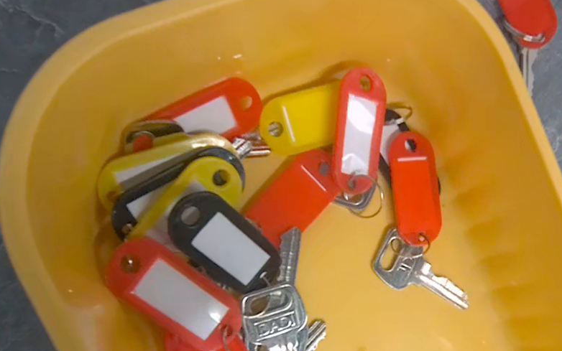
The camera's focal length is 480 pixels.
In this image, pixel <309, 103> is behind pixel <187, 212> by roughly 3.4 cm.
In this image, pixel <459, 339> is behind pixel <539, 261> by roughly 2.8 cm.
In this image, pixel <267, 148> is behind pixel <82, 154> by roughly 4.1 cm.
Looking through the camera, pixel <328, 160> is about 21.0 cm away.
